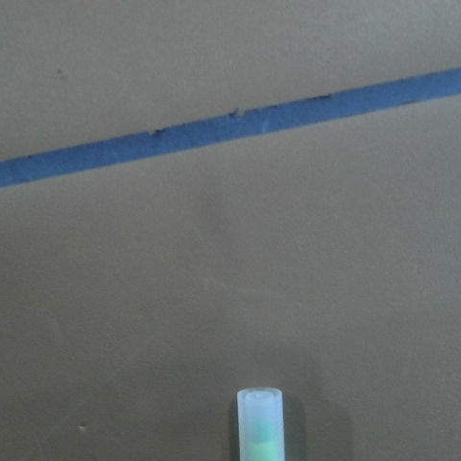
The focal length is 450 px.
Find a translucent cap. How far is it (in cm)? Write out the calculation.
Position in the image: (260, 404)
Edges: (239, 426), (282, 424)
Span in pixels = √((282 − 239)² + (426 − 424)²) = 43 px
Physical span ≈ 1.5 cm
Depth = focal length × physical span ÷ span in pixels = 450 × 1.5 ÷ 43 = 15.7 cm
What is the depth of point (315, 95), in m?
0.170
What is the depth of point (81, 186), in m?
0.168
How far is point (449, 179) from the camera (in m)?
0.168
